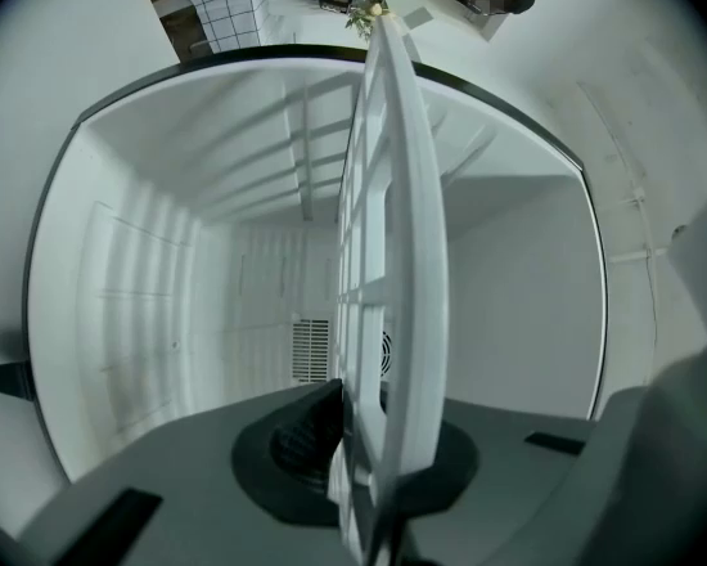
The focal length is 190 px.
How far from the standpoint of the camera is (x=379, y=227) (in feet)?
0.269

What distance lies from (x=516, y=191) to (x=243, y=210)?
11.65 inches

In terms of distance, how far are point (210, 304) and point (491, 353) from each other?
1.206ft

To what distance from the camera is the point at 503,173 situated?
0.429 feet

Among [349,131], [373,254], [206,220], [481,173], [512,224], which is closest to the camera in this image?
[373,254]

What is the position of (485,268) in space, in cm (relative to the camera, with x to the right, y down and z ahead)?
(16.4, -1.9, 21.8)

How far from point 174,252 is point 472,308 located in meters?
0.387

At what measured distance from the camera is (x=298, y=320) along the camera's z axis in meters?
0.247

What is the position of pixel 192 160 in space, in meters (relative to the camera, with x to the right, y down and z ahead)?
(-0.133, -0.103, 0.116)

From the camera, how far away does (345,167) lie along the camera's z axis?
5.59 inches

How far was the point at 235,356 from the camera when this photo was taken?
9.02 inches

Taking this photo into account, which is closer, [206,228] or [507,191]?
[507,191]

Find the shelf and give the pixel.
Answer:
(390, 277)

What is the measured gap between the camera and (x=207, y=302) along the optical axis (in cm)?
22.8

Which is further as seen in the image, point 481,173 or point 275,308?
point 275,308

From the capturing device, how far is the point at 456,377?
0.250 meters

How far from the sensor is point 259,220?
236 mm

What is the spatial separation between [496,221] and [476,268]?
0.211 feet
